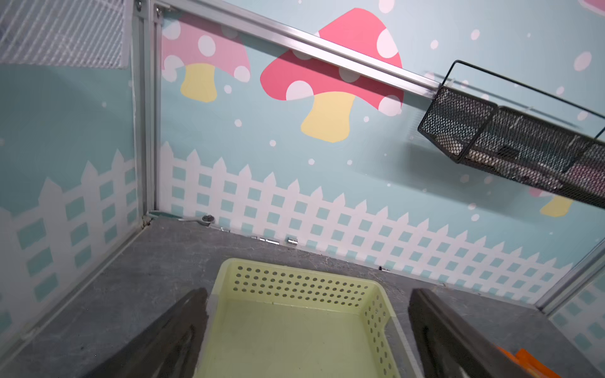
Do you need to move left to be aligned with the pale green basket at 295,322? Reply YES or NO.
YES
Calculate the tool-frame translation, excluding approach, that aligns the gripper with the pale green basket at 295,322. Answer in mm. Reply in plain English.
In the end effector's frame, pointing the fingers straight at the pale green basket at 295,322 calls for a shift of 18 millimetres to the left and 287 millimetres down.
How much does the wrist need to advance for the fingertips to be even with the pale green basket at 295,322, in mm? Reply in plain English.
The axial distance from the jaws to the pale green basket at 295,322 is 169 millimetres.
